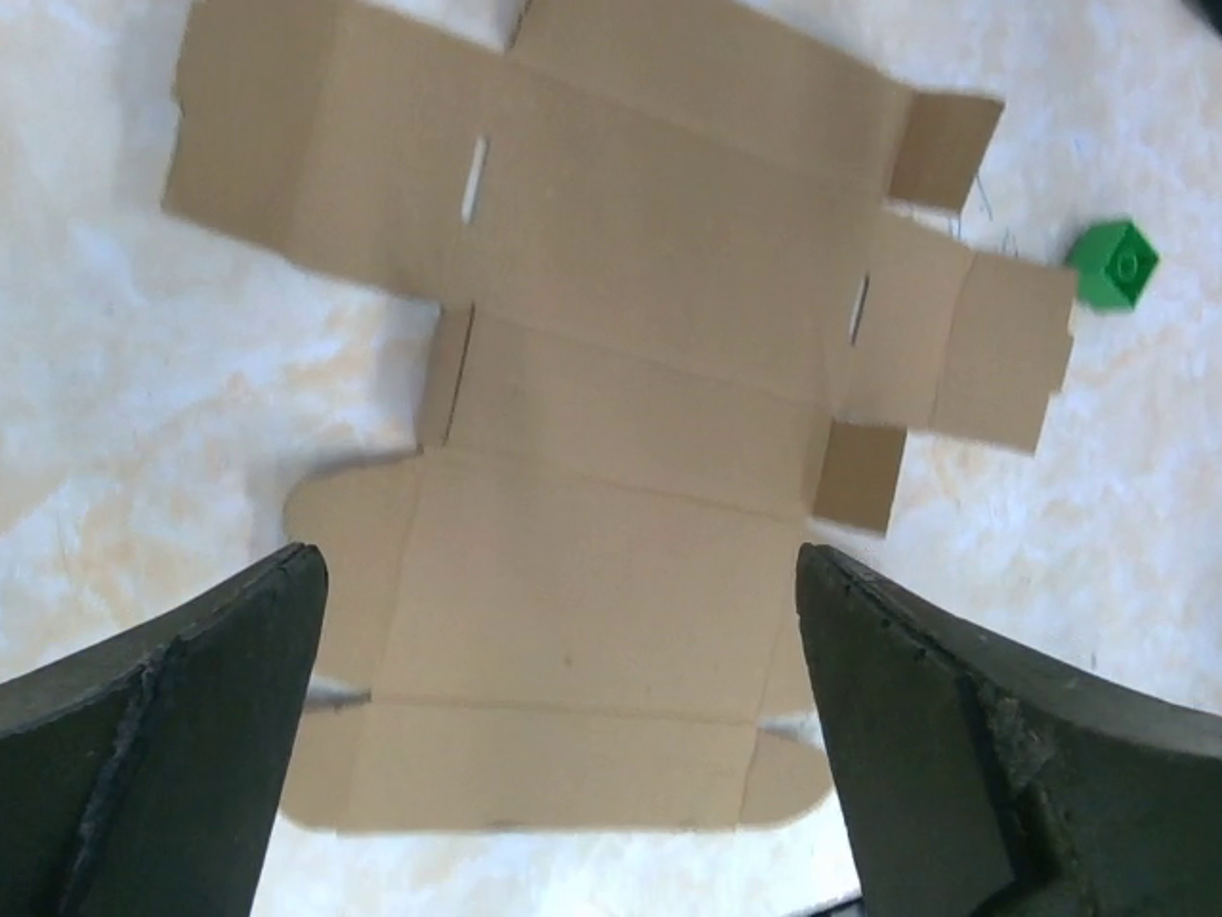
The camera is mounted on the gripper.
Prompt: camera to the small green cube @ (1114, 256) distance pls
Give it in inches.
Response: Approx. 15.1 in.

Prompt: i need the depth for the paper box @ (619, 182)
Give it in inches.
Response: Approx. 12.1 in.

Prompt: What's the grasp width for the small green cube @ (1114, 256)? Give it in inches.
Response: Approx. 1.6 in.

